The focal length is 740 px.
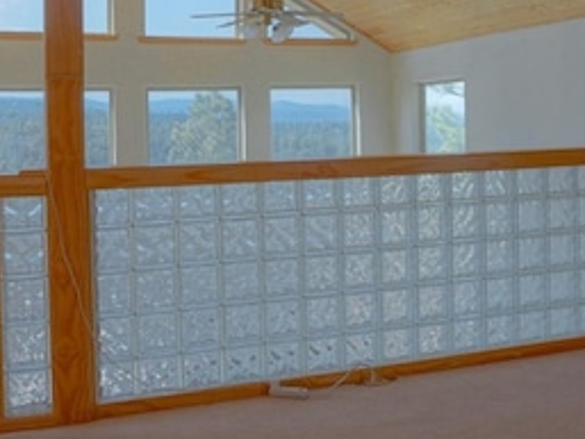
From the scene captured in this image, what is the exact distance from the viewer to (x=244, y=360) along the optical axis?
321cm

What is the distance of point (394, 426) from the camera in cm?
284

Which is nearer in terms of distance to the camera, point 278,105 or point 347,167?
point 347,167

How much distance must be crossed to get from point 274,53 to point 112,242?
17.5ft

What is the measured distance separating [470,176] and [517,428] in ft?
4.01

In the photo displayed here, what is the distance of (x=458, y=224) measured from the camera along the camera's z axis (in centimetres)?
353

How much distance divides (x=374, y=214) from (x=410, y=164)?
11.2 inches

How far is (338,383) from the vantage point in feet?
10.8

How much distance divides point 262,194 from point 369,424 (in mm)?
1014

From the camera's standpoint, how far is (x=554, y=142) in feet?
20.2

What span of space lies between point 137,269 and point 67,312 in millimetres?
314

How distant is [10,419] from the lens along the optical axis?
2883 mm

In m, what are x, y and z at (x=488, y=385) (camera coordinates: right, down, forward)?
(0.85, 0.71, 3.27)

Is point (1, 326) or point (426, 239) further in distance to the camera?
point (426, 239)

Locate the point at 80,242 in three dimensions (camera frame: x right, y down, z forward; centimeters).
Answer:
(-82, 8, 288)

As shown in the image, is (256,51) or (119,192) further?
(256,51)

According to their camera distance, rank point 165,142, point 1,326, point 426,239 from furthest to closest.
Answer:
point 165,142
point 426,239
point 1,326

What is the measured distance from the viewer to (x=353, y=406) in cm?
305

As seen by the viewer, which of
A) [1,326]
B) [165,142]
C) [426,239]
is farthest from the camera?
[165,142]

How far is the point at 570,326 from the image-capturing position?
12.5ft

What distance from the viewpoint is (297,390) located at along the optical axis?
3159mm

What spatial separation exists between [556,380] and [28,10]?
6084 mm

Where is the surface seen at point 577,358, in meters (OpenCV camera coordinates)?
(1.36, 0.65, 3.62)
